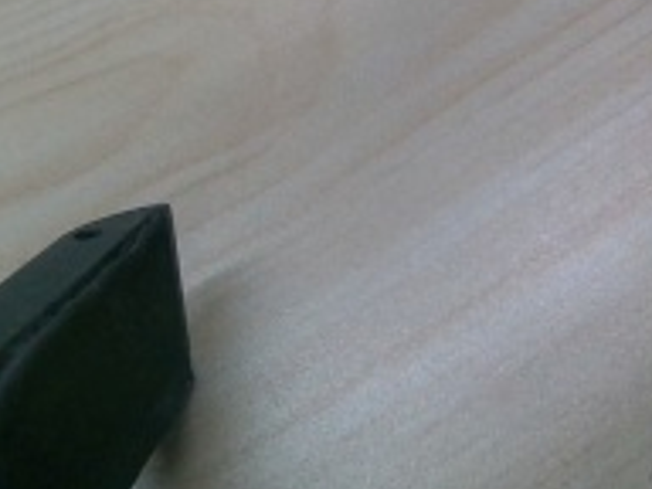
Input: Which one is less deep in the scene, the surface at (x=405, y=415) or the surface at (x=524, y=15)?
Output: Should be the surface at (x=405, y=415).
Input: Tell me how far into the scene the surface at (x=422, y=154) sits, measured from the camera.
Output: Around 115 mm.
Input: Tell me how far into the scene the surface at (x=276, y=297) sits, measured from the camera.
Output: 109 mm from the camera.
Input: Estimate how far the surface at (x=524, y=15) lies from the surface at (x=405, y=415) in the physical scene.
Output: It comes to 71 mm.
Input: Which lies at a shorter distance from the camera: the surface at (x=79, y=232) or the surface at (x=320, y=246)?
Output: That would be the surface at (x=79, y=232).
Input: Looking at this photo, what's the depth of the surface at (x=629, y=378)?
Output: I'd say 96 mm.
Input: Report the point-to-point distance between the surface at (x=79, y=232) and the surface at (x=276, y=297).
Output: 32 mm
